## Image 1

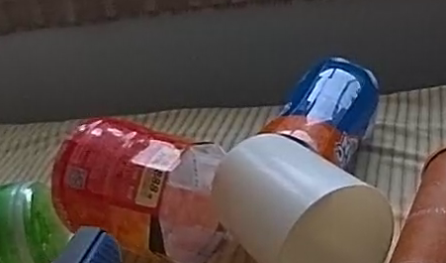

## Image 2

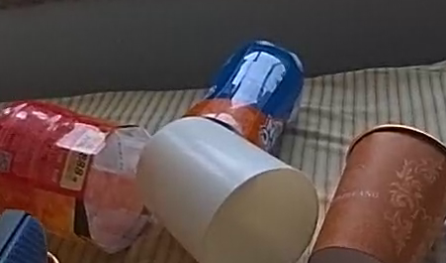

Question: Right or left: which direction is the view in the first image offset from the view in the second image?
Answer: left

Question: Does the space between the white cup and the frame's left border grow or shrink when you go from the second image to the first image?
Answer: grow

